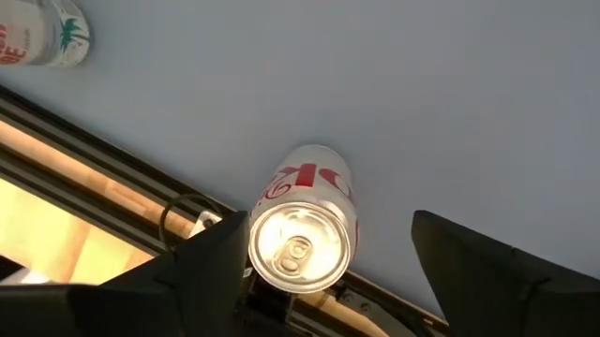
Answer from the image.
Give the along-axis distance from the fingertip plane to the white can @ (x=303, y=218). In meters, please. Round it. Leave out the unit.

0.03

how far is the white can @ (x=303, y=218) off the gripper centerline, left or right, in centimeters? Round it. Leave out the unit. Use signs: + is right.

-1

